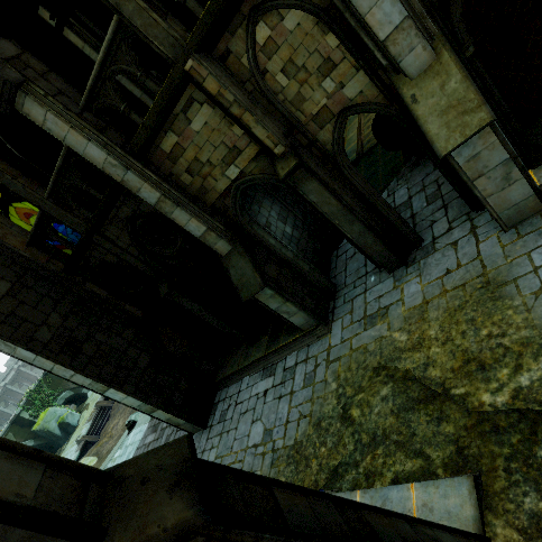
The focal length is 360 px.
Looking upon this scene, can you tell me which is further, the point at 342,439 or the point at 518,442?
the point at 342,439

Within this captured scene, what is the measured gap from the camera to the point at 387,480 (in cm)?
581

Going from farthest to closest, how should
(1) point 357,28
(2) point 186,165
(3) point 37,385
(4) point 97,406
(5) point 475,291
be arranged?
(3) point 37,385, (4) point 97,406, (2) point 186,165, (5) point 475,291, (1) point 357,28

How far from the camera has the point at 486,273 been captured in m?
7.05

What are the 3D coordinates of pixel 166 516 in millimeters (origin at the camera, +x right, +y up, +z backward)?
(-614, -1458, -2033)

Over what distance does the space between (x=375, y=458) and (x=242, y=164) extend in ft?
22.6

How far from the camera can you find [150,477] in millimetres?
2398

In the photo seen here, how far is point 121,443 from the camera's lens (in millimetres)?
19659

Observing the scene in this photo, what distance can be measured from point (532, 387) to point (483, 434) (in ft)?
3.38

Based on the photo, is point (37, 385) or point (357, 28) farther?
point (37, 385)

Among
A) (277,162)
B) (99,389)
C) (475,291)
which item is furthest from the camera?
(99,389)

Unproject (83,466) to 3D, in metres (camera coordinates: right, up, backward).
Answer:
(-1.28, -1.35, -2.43)

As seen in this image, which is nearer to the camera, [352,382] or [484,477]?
[484,477]

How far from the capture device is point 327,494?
3.22 metres

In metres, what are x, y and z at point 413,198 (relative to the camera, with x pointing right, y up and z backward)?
(4.34, 2.16, -10.88)

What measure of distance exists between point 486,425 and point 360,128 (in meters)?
27.1

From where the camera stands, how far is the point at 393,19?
19.3 ft

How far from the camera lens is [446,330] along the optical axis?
6987 millimetres

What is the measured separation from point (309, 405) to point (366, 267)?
438 cm

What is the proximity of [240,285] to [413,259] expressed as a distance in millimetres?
4618

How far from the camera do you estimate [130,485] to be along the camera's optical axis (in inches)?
93.5

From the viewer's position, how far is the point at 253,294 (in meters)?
9.68

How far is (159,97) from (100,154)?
2.02 metres
